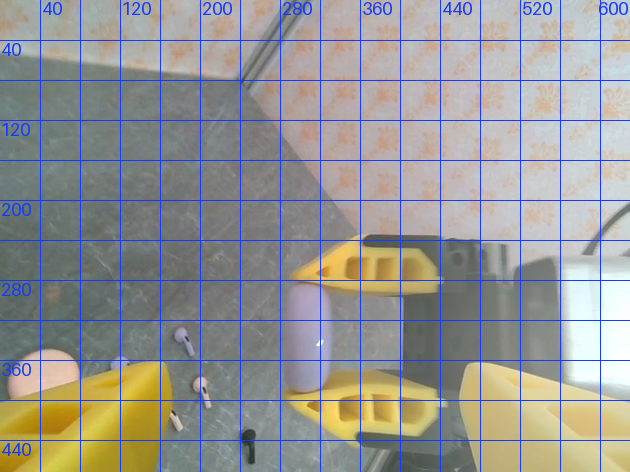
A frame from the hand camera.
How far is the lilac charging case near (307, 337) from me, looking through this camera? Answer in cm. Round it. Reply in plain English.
Looking through the camera, the lilac charging case near (307, 337) is about 16 centimeters away.
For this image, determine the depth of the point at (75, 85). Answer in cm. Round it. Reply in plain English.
The photo places the point at (75, 85) at a depth of 55 centimeters.
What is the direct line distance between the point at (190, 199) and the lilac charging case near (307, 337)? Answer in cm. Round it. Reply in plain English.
A string stretched from the point at (190, 199) to the lilac charging case near (307, 337) would measure 45 centimeters.
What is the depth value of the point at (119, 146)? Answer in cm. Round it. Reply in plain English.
In this image, the depth of the point at (119, 146) is roughly 54 centimeters.
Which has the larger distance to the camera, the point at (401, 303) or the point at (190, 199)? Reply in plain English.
Given the point at (401, 303) and the point at (190, 199), the farther one from the lens is the point at (401, 303).
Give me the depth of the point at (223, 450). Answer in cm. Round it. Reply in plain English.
The z-distance from the camera to the point at (223, 450) is 39 centimeters.
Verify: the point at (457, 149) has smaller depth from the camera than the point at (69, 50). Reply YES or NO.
NO.
